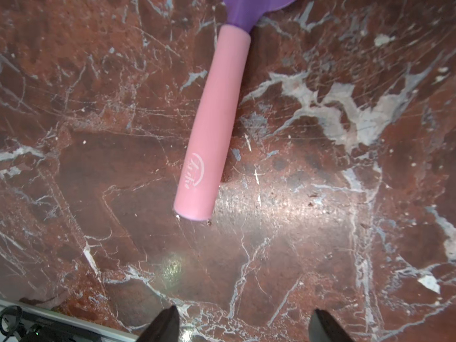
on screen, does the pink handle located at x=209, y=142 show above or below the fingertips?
above

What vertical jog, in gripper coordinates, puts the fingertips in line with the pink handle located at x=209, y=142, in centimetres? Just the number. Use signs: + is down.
-5.5

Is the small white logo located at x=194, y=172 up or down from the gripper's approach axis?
up

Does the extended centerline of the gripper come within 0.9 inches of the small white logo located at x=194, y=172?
nope

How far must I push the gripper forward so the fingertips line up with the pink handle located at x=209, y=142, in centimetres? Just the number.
6.1

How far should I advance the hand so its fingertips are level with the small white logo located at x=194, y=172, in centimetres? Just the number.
5.7

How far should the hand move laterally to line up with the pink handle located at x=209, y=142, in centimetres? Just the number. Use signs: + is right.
-2.0

